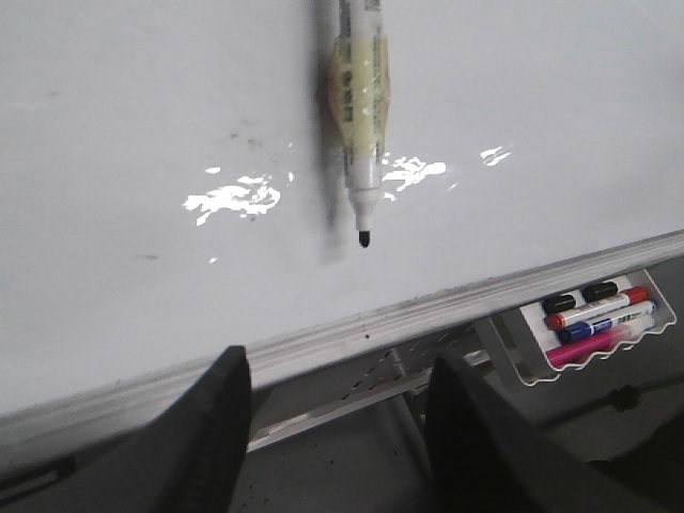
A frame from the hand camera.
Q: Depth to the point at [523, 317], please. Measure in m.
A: 0.491 metres
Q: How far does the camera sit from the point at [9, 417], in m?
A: 0.184 metres
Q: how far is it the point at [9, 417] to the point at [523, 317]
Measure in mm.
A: 418 millimetres
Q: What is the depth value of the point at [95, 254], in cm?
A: 18.8 centimetres
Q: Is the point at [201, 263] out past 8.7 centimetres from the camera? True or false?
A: true
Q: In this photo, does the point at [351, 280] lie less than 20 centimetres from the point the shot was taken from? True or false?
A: false
